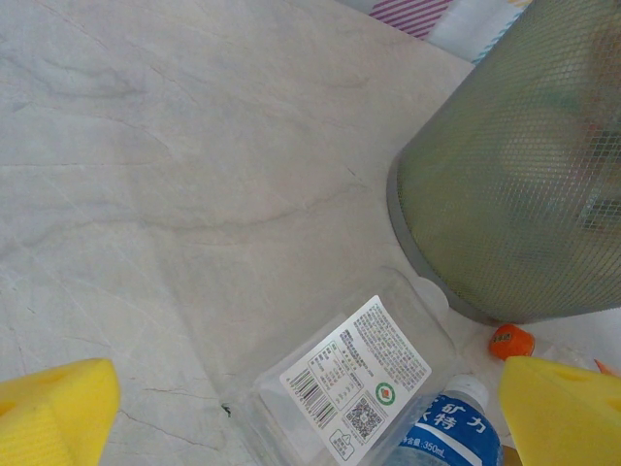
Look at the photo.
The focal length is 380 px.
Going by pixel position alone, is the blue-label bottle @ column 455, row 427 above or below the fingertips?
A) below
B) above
A
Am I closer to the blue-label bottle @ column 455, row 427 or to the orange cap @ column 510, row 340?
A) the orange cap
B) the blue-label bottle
B
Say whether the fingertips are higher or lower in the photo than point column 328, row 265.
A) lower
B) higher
A
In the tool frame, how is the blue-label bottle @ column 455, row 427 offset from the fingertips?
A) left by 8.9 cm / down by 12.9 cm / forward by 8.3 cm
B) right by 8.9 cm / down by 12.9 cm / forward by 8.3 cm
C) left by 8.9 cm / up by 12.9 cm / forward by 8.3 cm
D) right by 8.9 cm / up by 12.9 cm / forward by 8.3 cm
B
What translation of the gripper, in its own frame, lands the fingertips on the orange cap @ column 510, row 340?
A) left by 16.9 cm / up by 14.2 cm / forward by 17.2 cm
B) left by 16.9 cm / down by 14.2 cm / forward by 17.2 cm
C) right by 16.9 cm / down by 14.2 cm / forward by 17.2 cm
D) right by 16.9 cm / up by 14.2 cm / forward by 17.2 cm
C
